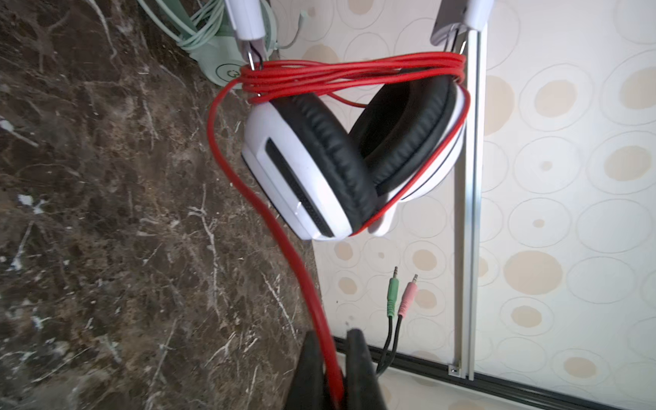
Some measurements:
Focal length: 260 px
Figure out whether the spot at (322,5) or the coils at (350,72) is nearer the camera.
the coils at (350,72)
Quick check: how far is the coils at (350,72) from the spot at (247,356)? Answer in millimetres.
about 551 millimetres
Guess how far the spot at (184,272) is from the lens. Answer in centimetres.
about 39.8 centimetres
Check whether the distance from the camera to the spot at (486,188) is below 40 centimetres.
no
